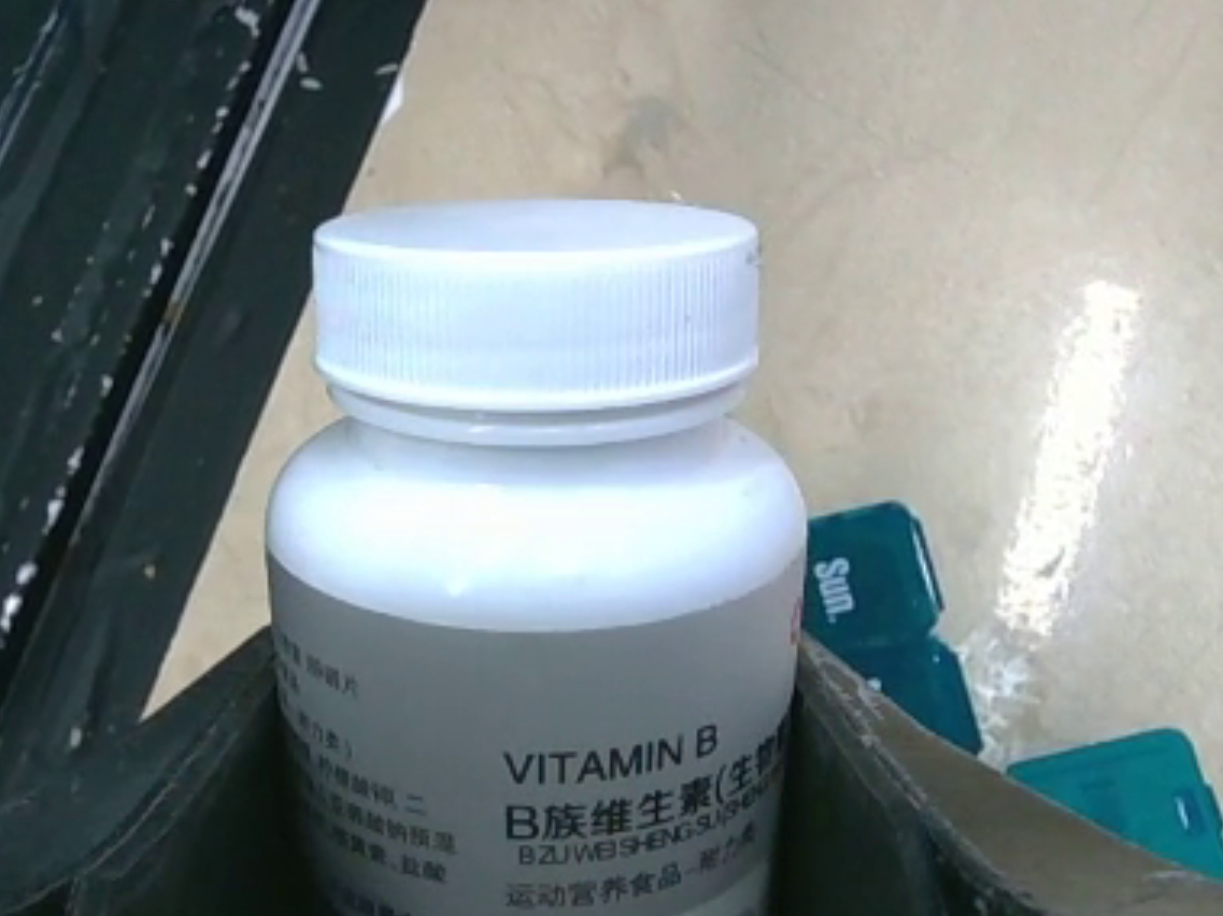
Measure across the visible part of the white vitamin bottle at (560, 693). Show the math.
True size ≈ 4.6 cm
Edge pixels: (282, 693), (792, 693)
Size in pixels = 792 − 282 = 510 px
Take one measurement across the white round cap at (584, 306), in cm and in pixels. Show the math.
True size ≈ 3.6 cm
Edge pixels: (317, 306), (756, 306)
Size in pixels = 756 − 317 = 439 px
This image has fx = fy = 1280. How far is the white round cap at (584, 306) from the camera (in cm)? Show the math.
Distance = focal length × true size ÷ size in pixels = 1280 × 3.6 ÷ 439 = 10.5 cm
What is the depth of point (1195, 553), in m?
0.276
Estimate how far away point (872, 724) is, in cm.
11.2
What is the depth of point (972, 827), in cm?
8.9
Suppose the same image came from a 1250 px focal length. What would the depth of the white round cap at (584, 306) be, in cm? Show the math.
Distance = focal length × true size ÷ size in pixels = 1250 × 3.6 ÷ 439 = 10.3 cm
